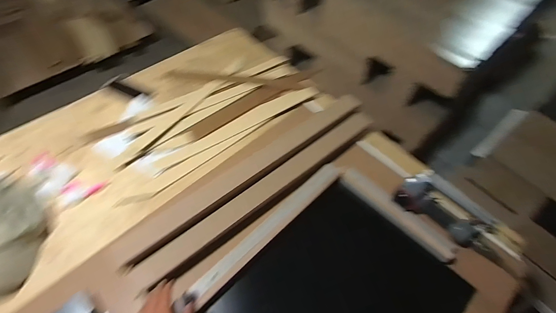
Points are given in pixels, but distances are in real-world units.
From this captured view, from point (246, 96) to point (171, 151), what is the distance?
308 millimetres

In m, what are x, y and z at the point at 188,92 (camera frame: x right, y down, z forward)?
(-0.313, -0.225, 1.037)

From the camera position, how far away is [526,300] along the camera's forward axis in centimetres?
124.8

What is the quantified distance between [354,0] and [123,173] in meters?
1.183

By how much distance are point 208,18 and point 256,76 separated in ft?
5.734

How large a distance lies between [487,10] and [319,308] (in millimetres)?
1375

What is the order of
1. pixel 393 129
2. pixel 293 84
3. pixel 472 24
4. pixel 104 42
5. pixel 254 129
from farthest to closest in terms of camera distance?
1. pixel 104 42
2. pixel 393 129
3. pixel 472 24
4. pixel 293 84
5. pixel 254 129

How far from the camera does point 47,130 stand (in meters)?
0.948

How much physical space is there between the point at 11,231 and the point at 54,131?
37.2 cm

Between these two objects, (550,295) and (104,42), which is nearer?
(550,295)

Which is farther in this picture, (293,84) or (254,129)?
(293,84)

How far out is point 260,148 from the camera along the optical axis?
84.8cm

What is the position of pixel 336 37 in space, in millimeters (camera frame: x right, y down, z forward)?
(286, -578, 1441)

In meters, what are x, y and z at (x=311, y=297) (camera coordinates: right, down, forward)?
(0.090, 0.375, 0.791)

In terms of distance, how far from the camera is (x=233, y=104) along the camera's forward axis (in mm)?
991

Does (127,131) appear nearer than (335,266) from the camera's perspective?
No

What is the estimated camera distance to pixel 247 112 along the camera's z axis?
96.4 centimetres

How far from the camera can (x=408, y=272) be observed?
0.735 m

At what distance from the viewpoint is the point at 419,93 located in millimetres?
1272

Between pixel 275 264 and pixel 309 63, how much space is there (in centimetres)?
114.2

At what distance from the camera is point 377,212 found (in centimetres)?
77.8

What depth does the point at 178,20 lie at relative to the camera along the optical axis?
247.5cm

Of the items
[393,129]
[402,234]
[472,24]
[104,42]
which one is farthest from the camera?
[104,42]
